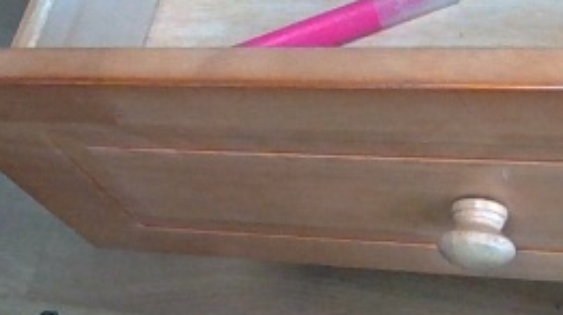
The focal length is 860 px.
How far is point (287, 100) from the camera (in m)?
0.245
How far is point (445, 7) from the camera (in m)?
0.377
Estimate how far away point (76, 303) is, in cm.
70.0
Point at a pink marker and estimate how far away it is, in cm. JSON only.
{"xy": [341, 24], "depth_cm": 36.7}
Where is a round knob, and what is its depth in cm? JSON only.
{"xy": [475, 244], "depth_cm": 27.2}
